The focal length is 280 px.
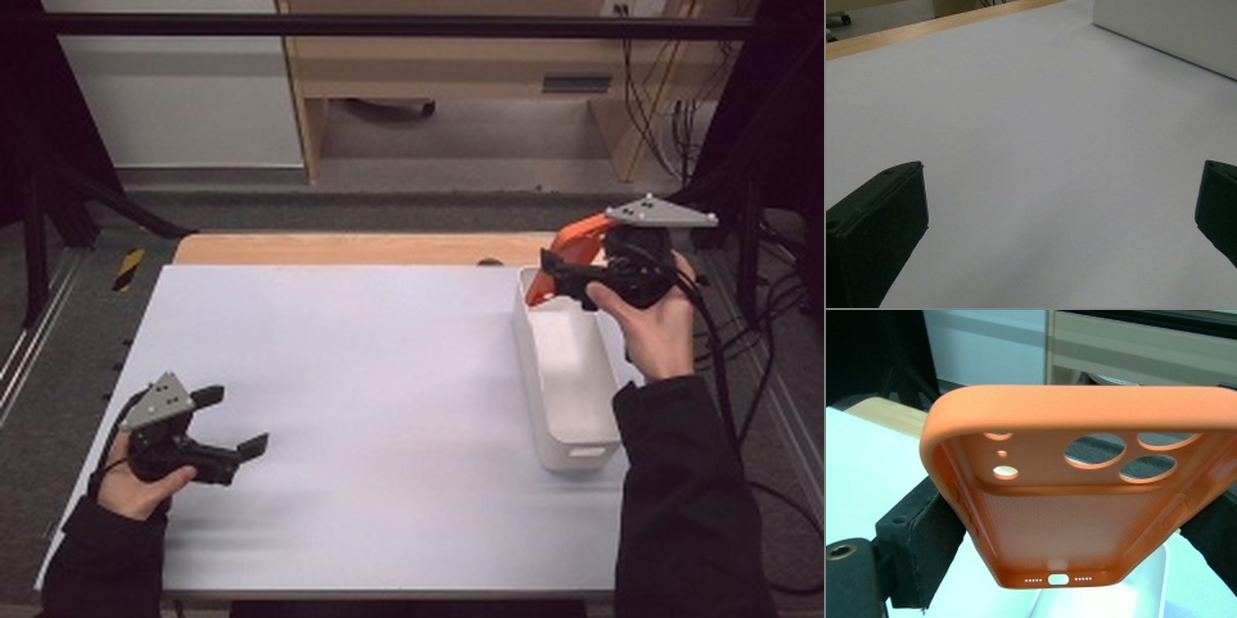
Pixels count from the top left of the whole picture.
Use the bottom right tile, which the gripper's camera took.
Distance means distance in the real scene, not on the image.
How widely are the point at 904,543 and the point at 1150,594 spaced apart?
0.27 m

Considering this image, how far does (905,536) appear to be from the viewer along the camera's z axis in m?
0.06

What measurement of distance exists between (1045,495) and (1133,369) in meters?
1.36

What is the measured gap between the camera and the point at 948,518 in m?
0.08

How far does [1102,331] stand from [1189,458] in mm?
1338

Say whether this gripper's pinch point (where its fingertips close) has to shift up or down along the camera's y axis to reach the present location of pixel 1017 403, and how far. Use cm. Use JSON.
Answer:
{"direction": "up", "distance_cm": 1.8}

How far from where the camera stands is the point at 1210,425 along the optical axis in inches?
1.95

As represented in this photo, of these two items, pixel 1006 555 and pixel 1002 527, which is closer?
pixel 1002 527

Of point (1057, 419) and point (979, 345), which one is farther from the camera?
point (979, 345)

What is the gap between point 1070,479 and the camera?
0.07 metres

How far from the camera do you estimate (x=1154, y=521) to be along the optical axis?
0.307ft

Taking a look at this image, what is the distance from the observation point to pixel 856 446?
1.657ft

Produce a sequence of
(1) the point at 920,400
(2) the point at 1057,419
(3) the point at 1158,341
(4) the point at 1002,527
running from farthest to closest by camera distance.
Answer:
(1) the point at 920,400, (3) the point at 1158,341, (4) the point at 1002,527, (2) the point at 1057,419

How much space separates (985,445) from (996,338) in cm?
155.9

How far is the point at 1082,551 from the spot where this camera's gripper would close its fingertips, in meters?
0.04

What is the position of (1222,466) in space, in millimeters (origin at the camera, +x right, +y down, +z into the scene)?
(45, 0, 63)

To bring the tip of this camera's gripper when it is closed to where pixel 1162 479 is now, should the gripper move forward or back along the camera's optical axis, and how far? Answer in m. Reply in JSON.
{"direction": "back", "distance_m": 0.037}

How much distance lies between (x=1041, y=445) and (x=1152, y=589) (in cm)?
25.7

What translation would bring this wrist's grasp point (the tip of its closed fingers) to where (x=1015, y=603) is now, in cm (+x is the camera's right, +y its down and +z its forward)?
(-3.2, 14.6, 19.3)

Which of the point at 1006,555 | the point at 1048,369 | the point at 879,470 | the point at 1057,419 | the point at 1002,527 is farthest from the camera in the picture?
the point at 1048,369

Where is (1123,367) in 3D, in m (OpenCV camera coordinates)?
(0.433, -0.456, 1.285)

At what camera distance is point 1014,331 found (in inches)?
55.10

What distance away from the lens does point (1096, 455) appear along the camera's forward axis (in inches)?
58.61

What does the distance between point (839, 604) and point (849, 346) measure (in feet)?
4.96

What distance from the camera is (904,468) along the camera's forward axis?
0.46 meters

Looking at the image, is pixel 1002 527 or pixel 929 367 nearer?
pixel 1002 527

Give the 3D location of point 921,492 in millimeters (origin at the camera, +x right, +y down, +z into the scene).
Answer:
(-29, 8, 77)
